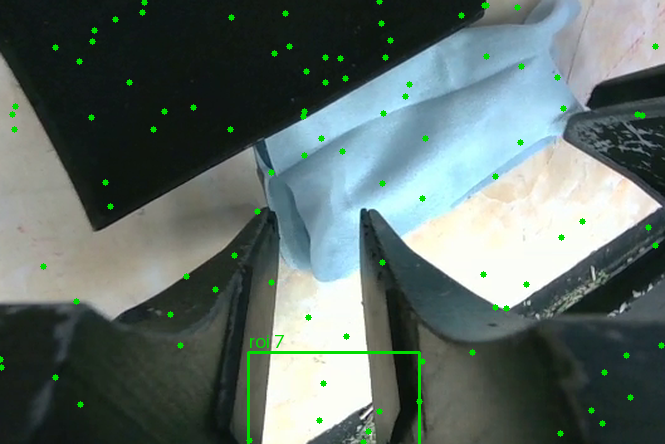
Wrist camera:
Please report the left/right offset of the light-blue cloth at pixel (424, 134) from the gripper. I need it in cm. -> Right 3.4 cm.
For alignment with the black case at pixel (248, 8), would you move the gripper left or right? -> Left.
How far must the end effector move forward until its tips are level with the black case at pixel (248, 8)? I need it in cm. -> About 2.7 cm.
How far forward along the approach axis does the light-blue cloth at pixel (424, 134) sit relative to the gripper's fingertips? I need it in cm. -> About 3.0 cm.
